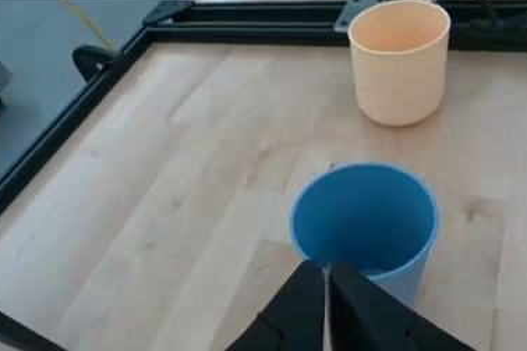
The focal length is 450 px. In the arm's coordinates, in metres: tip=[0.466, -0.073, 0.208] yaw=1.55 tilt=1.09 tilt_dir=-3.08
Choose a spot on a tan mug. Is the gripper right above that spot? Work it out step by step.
Tan mug: at (399, 31)
Going straight down, the gripper lands: below the picture
Gap right in the picture ~ 0.080 m
Gap up in the picture ~ 0.345 m
Picture right, in the arm's axes = (cos(yaw), sin(yaw)) = (cos(1.55), sin(1.55)) = (0.021, 1.000)
Picture up, in the arm's axes = (-sin(yaw), cos(yaw)) = (-1.000, 0.021)
Move = gap right * picture right + gap up * picture up = 0.080 * (0.021, 1.000) + 0.345 * (-1.000, 0.021) = (-0.343, 0.087) m
Target = tip + move = (0.466, -0.073) + (-0.343, 0.087) = (0.123, 0.014) m
Length of the move = sqrt((-0.343)**2 + 0.087**2) = 0.354 m
Lined up (within 0.02 m)? 0.354 >= 0.02, so no
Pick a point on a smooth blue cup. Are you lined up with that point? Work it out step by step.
Smooth blue cup: at (365, 209)
Going straight down, the gripper lands: below the picture
Gap right in the picture ~ 0.022 m
Gap up in the picture ~ 0.136 m
Picture right, in the arm's axes = (cos(yaw), sin(yaw)) = (cos(1.55), sin(1.55)) = (0.021, 1.000)
Picture up, in the arm's axes = (-sin(yaw), cos(yaw)) = (-1.000, 0.021)
Move = gap right * picture right + gap up * picture up = 0.022 * (0.021, 1.000) + 0.136 * (-1.000, 0.021) = (-0.136, 0.025) m
Target = tip + move = (0.466, -0.073) + (-0.136, 0.025) = (0.330, -0.048) m
Length of the move = sqrt((-0.136)**2 + 0.025**2) = 0.138 m
Lined up (within 0.02 m)? 0.138 >= 0.02, so no
